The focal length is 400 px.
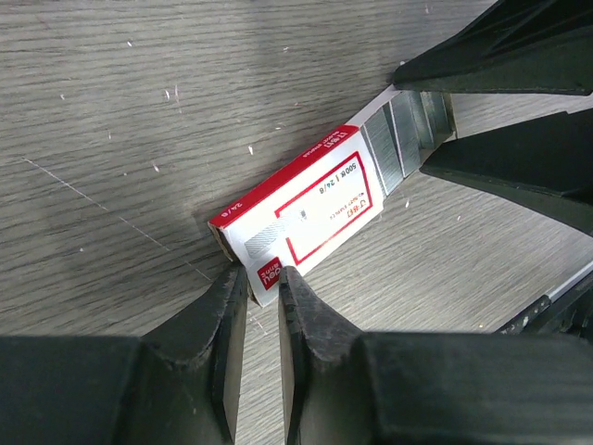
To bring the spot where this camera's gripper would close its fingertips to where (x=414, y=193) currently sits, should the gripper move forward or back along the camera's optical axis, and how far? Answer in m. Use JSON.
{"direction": "forward", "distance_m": 0.056}

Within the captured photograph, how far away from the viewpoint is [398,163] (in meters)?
0.176

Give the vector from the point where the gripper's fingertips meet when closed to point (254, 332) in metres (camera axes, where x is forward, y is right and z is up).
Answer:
(0.014, -0.003, -0.026)

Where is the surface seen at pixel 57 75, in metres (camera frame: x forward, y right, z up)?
(0.099, -0.062, 0.038)

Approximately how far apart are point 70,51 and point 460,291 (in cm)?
24.4

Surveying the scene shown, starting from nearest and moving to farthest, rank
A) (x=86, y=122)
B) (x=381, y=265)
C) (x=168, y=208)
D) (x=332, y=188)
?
(x=86, y=122)
(x=168, y=208)
(x=332, y=188)
(x=381, y=265)

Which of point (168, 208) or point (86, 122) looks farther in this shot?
point (168, 208)

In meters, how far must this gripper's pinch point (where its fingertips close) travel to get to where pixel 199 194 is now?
0.037

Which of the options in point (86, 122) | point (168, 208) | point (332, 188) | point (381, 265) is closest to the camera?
point (86, 122)

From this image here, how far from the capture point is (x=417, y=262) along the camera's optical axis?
221 millimetres

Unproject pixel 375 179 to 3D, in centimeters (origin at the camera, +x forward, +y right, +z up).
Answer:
(16.7, 3.2, 1.8)

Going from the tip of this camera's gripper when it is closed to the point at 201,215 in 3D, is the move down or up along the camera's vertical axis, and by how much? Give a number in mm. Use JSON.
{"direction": "up", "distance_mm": 21}

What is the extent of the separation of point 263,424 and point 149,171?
0.126 meters

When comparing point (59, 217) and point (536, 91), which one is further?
point (536, 91)

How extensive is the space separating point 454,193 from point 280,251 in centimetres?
12.6

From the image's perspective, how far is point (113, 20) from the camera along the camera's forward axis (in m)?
0.104

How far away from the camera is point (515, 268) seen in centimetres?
30.0

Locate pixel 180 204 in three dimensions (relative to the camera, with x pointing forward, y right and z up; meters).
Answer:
(0.129, -0.038, 0.006)

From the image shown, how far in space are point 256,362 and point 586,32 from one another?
0.154 meters

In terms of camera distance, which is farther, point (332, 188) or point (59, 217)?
point (332, 188)

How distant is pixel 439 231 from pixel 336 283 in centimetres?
7.6

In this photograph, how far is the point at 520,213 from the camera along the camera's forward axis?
0.281 meters

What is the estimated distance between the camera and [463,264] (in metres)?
0.253

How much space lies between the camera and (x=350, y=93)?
16.2 centimetres

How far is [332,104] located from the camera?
0.518 feet

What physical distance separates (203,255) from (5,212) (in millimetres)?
61

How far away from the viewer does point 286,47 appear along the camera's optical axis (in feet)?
0.457
